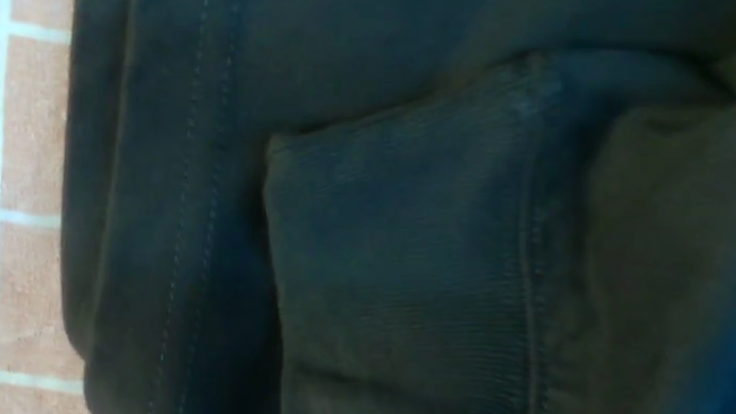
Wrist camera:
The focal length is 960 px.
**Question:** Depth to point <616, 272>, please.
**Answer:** approx. 19.1cm

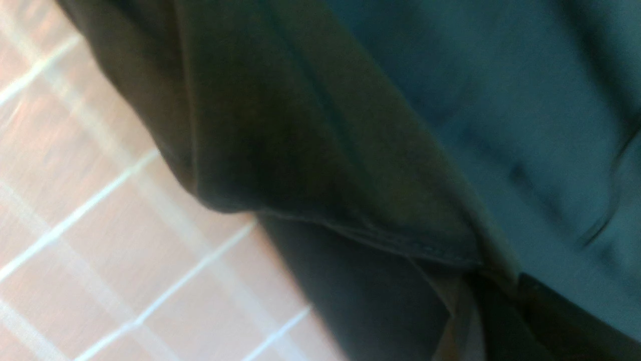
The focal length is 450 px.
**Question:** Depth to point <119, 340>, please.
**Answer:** approx. 19.5cm

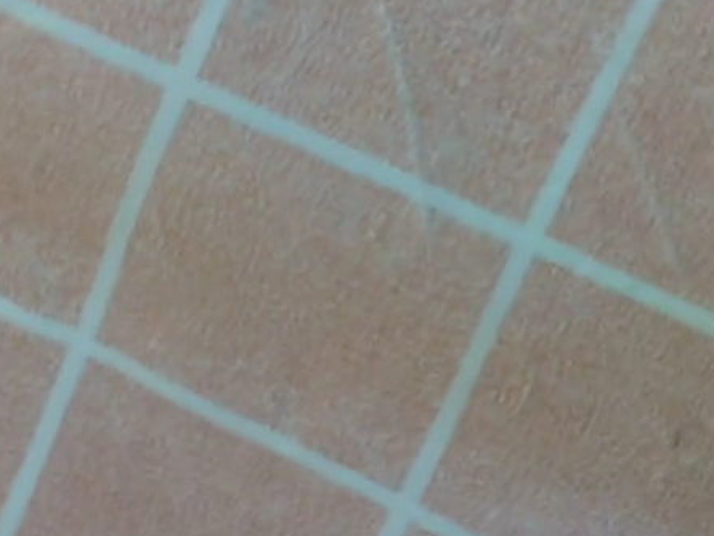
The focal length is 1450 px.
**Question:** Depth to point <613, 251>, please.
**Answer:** approx. 18.1cm

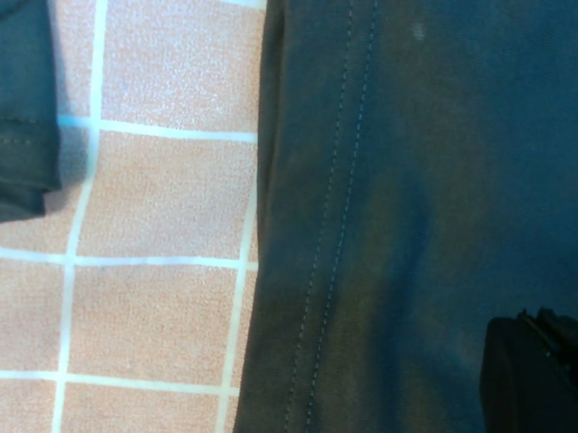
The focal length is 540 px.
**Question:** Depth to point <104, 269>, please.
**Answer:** approx. 16.0cm

